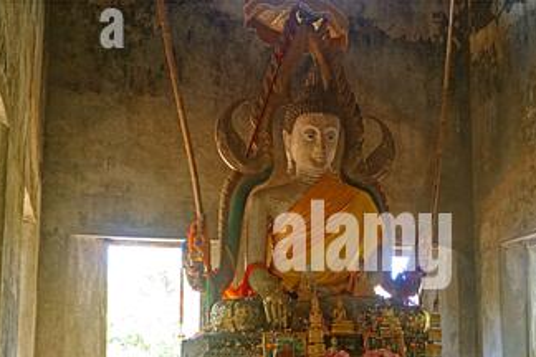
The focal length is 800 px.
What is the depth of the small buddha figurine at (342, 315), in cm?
610.2
